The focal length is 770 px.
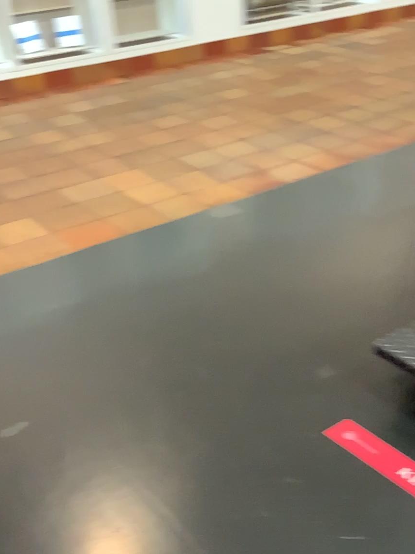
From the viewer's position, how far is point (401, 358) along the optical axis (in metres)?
2.26

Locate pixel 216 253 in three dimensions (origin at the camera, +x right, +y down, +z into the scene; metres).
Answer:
(0.04, -0.10, 3.37)

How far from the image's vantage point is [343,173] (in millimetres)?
4175

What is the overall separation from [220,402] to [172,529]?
55 centimetres

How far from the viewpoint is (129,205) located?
3900mm

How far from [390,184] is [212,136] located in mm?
1301

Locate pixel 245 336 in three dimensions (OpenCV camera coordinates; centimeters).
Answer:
(14, 21, 275)

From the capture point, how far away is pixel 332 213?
3.69 metres

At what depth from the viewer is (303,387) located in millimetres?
2446

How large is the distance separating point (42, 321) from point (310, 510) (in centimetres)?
138

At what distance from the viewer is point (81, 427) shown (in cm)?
233

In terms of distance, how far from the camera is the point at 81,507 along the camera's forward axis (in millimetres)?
2023

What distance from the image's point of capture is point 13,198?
4.05 meters

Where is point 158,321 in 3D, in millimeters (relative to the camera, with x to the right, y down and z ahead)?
(-183, 169, 2874)

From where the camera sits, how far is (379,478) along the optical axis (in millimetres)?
2045
